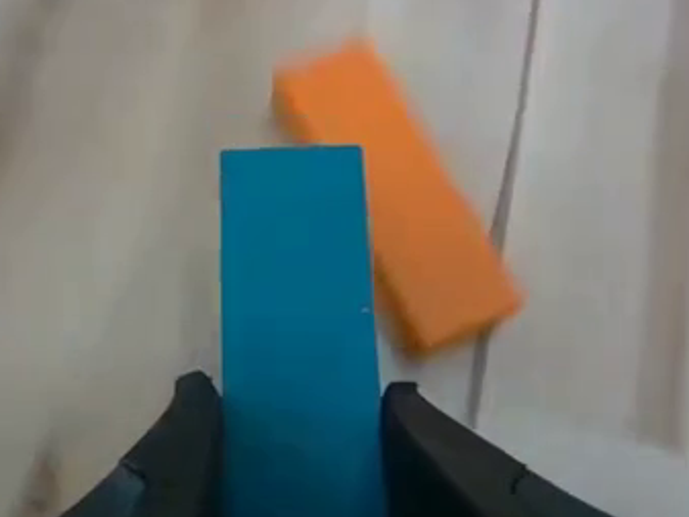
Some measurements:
Estimate depth: the long blue block near <299, 360>. (in mm) Just the number.
99
How much distance separates the camera from the orange block near <391, 221> in mm? Just the number.
144
The orange block near <391, 221> from the long blue block near <299, 360>, distance in mm? Just the number.
53
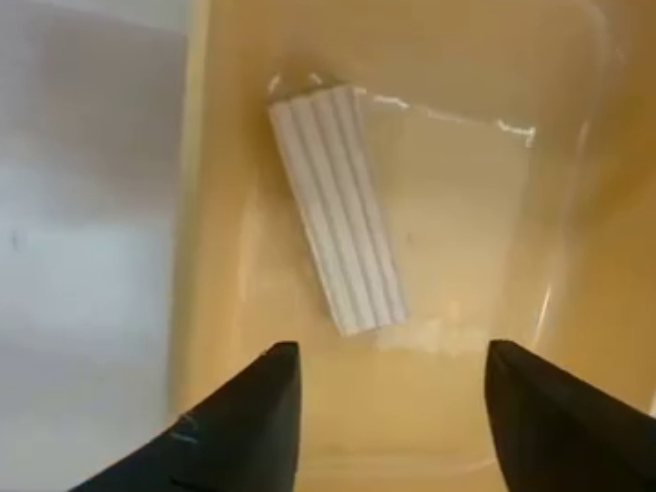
Estimate depth: the plain wooden bar near <338, 215>. (in mm) Just the number.
172
How much distance separates the camera from the spot at pixel <438, 274> in mm? Just the number.
199
The plain wooden bar near <338, 215> from the spot at pixel <369, 483>, distance in mm? Just the number.
105
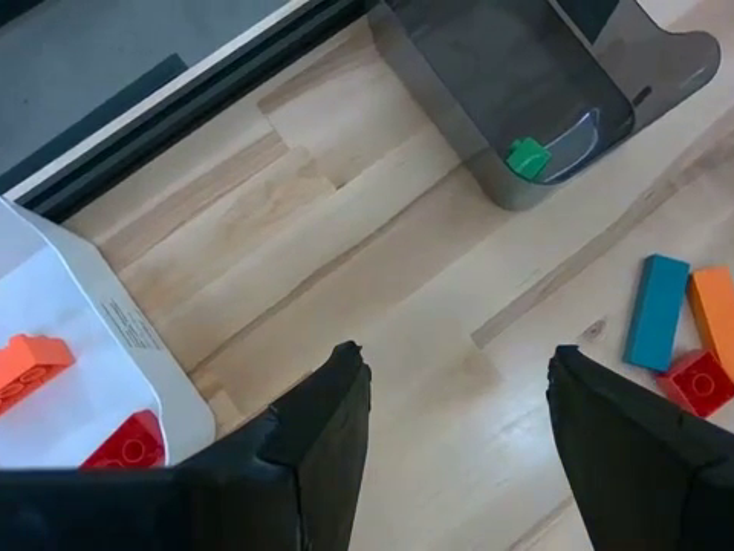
Estimate depth: the small green cube near <528, 156>. (in mm) Just the number.
297
How much distance separates the camera from the spot at pixel <436, 221> in mm? Just the number.
335
The small green cube near <528, 156> from the spot at pixel <641, 433>, distance in mm? Just the number.
258
